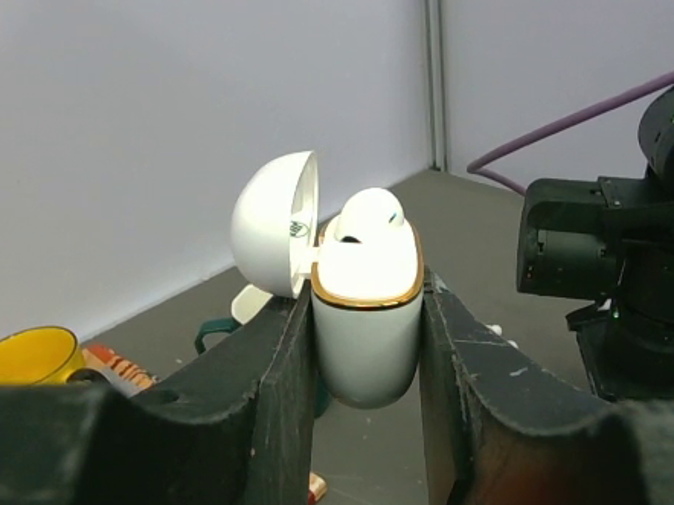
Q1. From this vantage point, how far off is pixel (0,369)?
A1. 52.9 centimetres

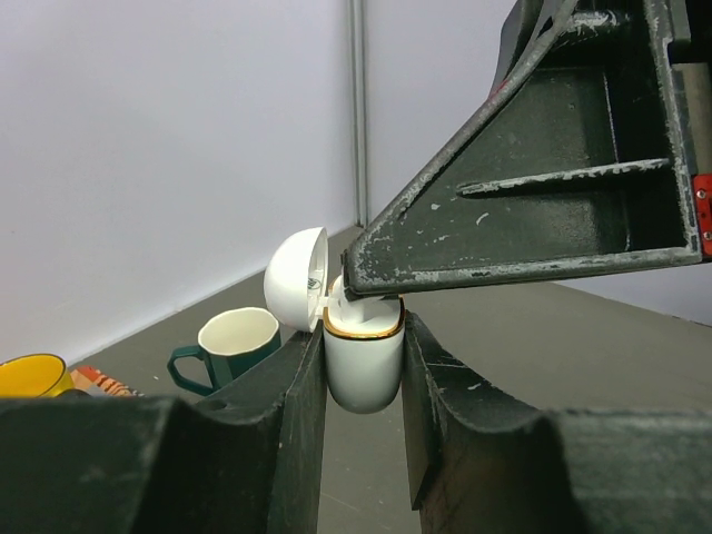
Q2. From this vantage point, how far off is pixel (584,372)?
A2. 54.6 centimetres

